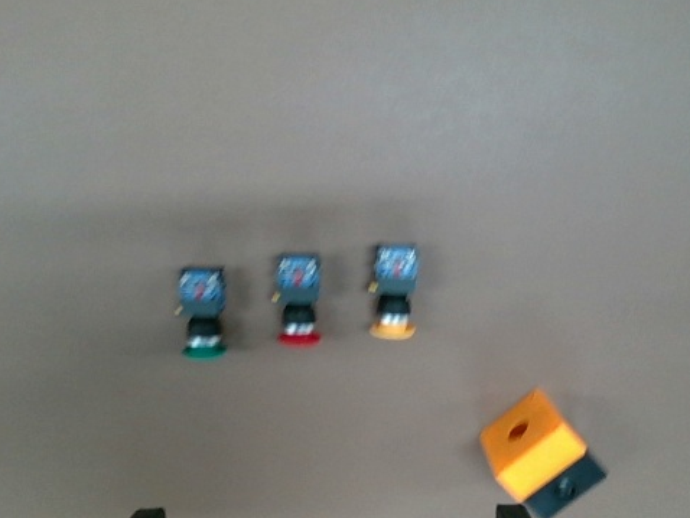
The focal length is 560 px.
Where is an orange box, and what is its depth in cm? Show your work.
Position in the image: (530, 443)
Opposite edges: (493, 474), (564, 418)
Span in pixels = √((564 - 493)² + (474 - 418)²) = 90 px
Physical span ≈ 7.6 cm
Distance from the camera = focal length · physical span / span in pixels = 560 · 7.6 / 90 = 47.3 cm
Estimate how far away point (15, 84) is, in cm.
45.2
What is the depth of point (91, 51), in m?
0.445
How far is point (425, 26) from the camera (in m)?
0.440
